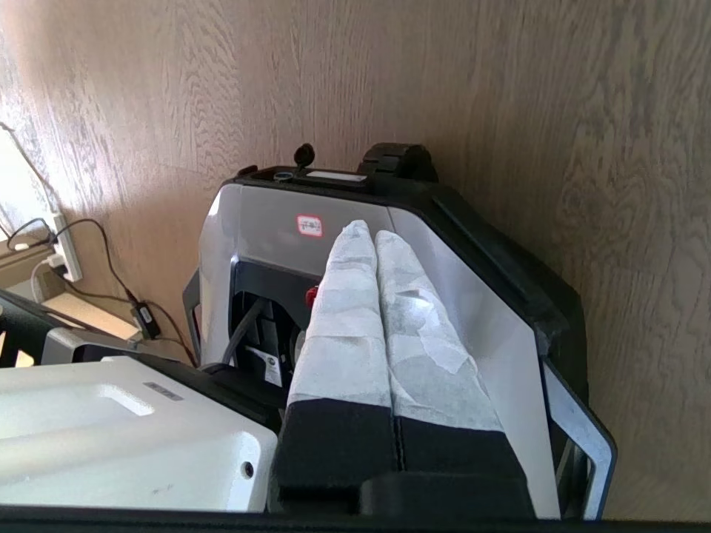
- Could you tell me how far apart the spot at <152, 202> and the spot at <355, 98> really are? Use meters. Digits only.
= 0.583
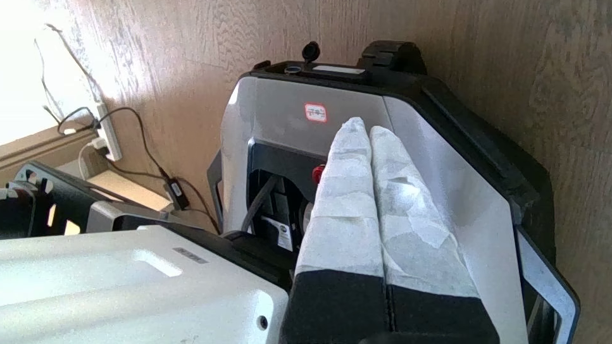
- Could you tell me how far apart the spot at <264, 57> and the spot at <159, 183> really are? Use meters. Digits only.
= 0.730
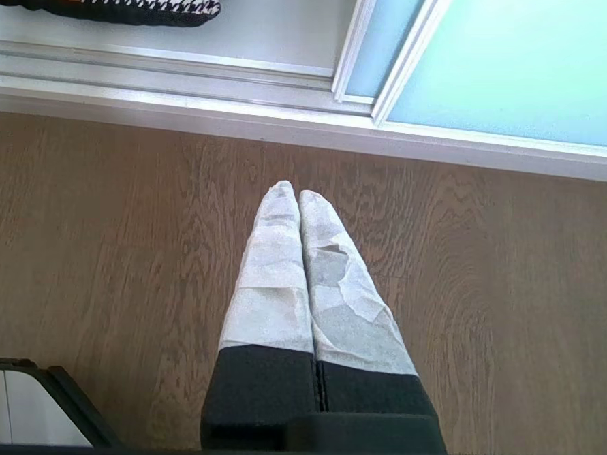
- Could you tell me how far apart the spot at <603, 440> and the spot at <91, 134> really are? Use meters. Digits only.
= 0.967
